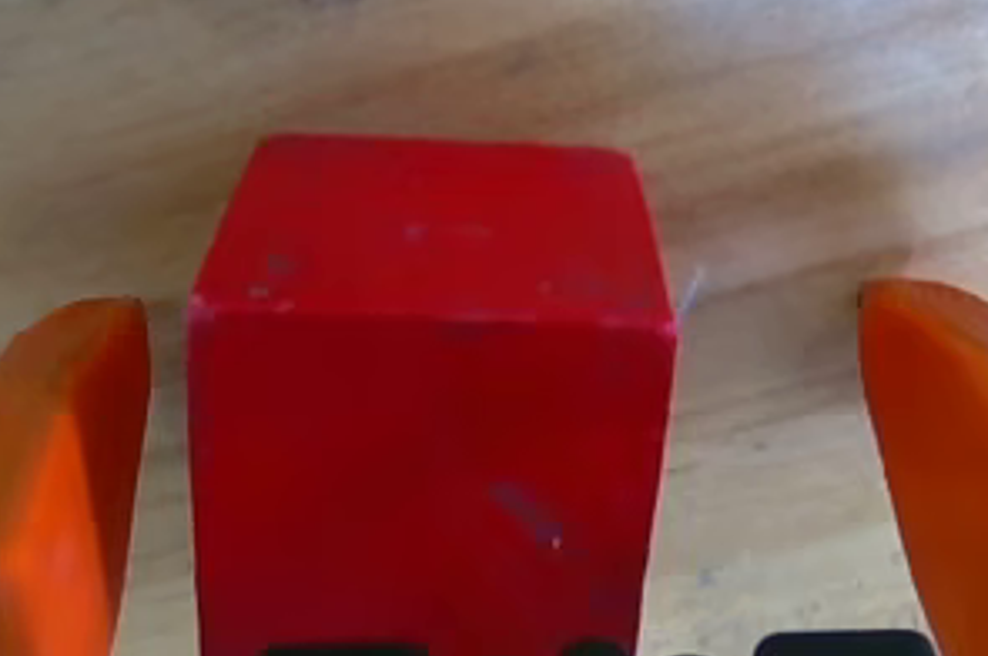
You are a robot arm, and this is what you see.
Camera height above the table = 0.133 m
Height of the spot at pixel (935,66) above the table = 0.000 m
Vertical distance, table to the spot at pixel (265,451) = 0.042 m
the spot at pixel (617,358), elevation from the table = 0.041 m
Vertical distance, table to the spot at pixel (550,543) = 0.042 m
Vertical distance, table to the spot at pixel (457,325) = 0.041 m
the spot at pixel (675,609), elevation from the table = 0.000 m
